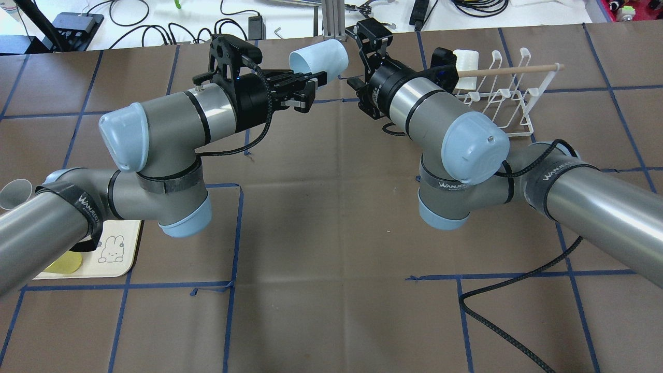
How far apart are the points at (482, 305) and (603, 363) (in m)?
0.239
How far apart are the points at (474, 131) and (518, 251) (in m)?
0.508
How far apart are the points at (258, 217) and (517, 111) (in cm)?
68.2
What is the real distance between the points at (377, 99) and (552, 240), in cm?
56.0
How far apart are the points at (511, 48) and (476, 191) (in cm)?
73.1
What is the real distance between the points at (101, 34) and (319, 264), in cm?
113.6
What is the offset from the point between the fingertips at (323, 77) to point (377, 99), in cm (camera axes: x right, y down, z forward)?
8.0, 5.7, -8.7
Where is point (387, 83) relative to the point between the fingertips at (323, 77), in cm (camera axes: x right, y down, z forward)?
9.2, 3.9, -10.5
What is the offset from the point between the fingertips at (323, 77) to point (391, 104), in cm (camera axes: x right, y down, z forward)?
9.6, 7.2, -11.5
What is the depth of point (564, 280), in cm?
76.3
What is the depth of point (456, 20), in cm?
118.4
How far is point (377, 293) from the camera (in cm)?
77.2
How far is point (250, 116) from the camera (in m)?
0.505
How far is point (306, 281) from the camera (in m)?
0.791
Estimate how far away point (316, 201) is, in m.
0.866
